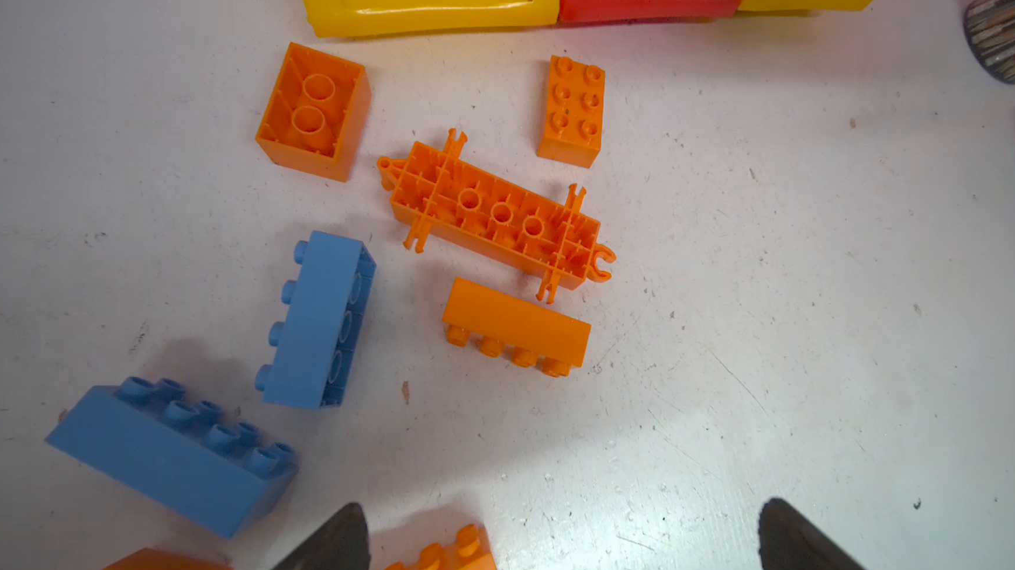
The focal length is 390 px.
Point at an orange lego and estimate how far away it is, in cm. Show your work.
Pixel: (315, 117)
Edges: (298, 169), (335, 57)
Apparent size = √((335 − 298)² + (169 − 57)²) = 118 px
Real size ≈ 5.2 cm
Depth = focal length × real size / apparent size = 390 × 5.2 / 118 = 17.2 cm
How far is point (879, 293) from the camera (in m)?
0.272
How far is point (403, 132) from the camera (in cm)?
20.6
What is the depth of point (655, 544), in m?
0.201
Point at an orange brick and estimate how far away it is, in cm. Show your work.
Pixel: (576, 83)
Edges: (546, 108), (602, 116)
Apparent size = √((602 − 546)² + (116 − 108)²) = 57 px
Real size ≈ 3.1 cm
Depth = focal length × real size / apparent size = 390 × 3.1 / 57 = 21.2 cm
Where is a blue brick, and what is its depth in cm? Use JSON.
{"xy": [202, 465], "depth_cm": 13.5}
